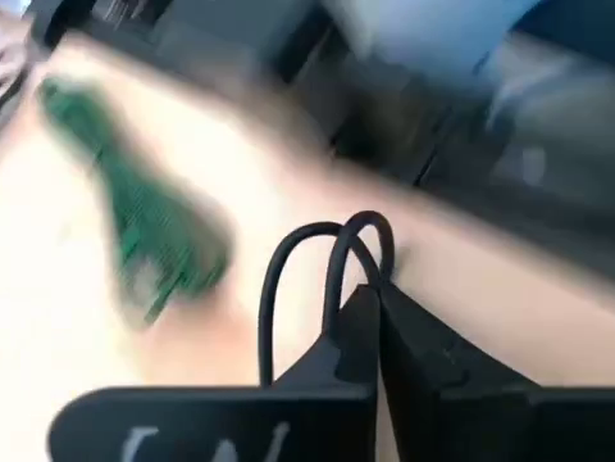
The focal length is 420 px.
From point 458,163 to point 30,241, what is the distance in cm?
18.9

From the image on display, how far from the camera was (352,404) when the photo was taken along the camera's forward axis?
0.114ft

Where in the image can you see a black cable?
(337, 270)

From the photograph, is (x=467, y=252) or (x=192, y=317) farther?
(x=192, y=317)

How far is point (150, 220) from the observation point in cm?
14.8

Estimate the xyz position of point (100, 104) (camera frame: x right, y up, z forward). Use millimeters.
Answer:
(-91, 56, 192)

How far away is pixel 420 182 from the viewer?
0.351 feet

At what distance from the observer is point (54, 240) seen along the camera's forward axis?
0.611 feet

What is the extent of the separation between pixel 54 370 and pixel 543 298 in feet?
0.554

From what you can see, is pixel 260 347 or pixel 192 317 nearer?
pixel 260 347

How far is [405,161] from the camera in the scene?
11.1 cm

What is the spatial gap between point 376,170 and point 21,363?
16.1 cm

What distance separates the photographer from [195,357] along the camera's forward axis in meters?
0.130

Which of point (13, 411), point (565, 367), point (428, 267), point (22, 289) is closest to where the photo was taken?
point (565, 367)

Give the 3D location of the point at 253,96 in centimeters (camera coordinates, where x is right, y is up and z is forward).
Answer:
(-1.9, 4.7, 14.7)

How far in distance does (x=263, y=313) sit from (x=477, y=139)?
0.235 feet

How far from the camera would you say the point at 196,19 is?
0.175 m

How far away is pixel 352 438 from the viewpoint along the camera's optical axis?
3.6cm
